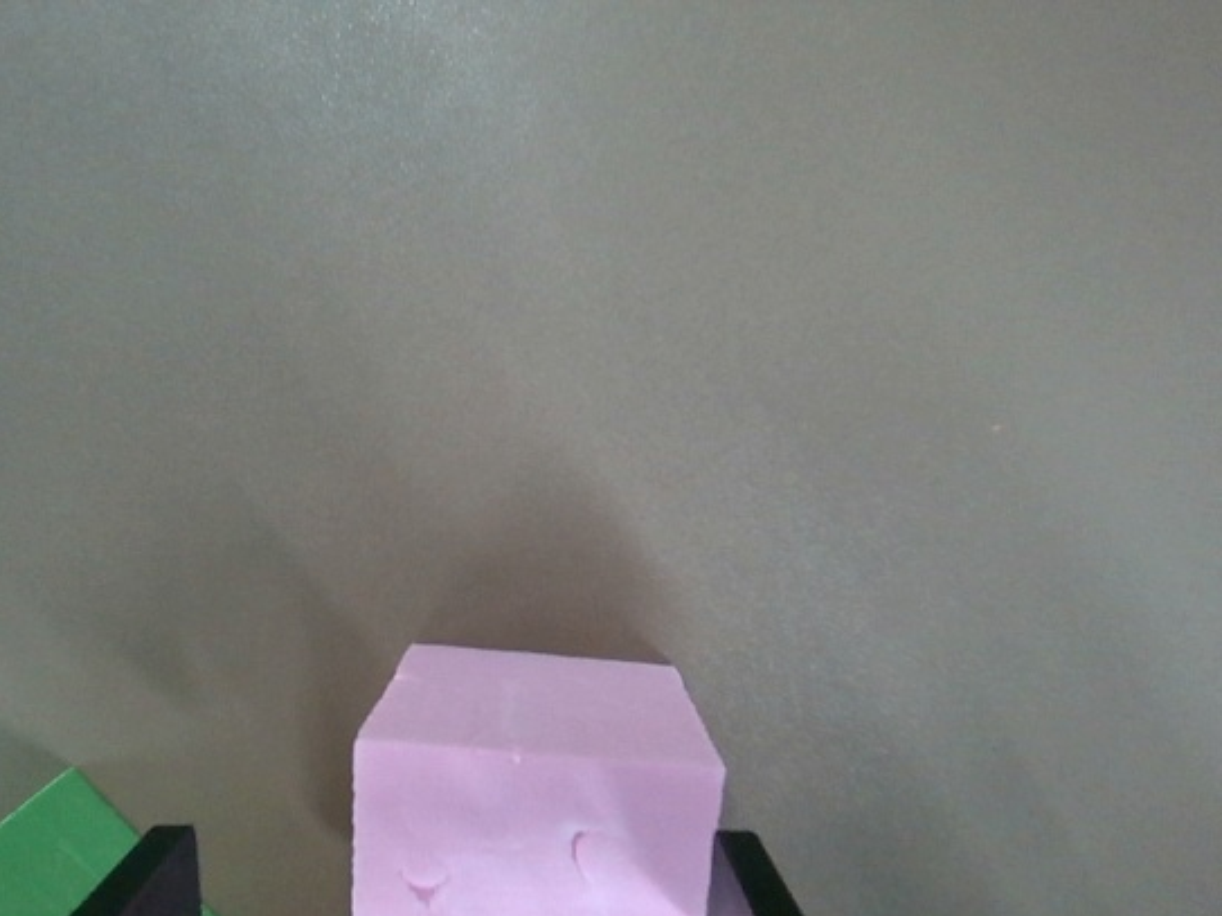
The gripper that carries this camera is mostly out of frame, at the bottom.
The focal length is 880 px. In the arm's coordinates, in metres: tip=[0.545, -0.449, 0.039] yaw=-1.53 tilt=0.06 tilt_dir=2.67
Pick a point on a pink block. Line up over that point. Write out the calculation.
Pink block: pixel (538, 804)
Spot straight below the gripper: (454, 879)
Gap right in the image ≈ 0.017 m
Gap up in the image ≈ 0.021 m
Image right, in the arm's axes = (cos(yaw), sin(yaw)) = (cos(-1.53), sin(-1.53)) = (0.041, -0.999)
Image up, in the arm's axes = (-sin(yaw), cos(yaw)) = (0.999, 0.041)
Move = gap right * image right + gap up * image up = 0.017 * (0.041, -0.999) + 0.021 * (0.999, 0.041) = (0.022, -0.016) m
Goal = tip + move = (0.545, -0.449) + (0.022, -0.016) = (0.567, -0.465) m
Distance to move = sqrt(0.022^2 + (-0.016)^2) = 0.027 m
Already lined up (within 0.02 m)? 0.027 >= 0.02, so no
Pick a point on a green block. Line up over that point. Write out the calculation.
Green block: pixel (34, 867)
Spot straight below the gripper: (454, 879)
Gap right in the image ≈ -0.091 m
Gap up in the image ≈ -0.007 m
Image right, in the arm's axes = (cos(yaw), sin(yaw)) = (cos(-1.53), sin(-1.53)) = (0.041, -0.999)
Image up, in the arm's axes = (-sin(yaw), cos(yaw)) = (0.999, 0.041)
Move = gap right * image right + gap up * image up = -0.091 * (0.041, -0.999) + (-0.007) * (0.999, 0.041) = (-0.011, 0.091) m
Goal = tip + move = (0.545, -0.449) + (-0.011, 0.091) = (0.534, -0.358) m
Distance to move = sqrt((-0.011)^2 + 0.091^2) = 0.092 m
Already lined up (within 0.02 m)? 0.092 >= 0.02, so no
